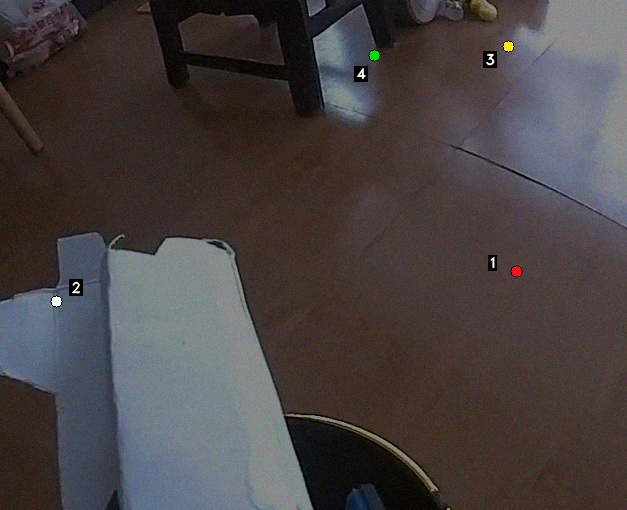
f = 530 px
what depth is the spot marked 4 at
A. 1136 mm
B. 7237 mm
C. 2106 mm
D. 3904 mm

A

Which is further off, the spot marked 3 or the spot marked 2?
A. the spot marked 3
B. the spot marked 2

A

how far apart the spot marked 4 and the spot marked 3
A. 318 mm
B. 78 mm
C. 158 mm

A

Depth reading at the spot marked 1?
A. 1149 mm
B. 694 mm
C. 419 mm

B

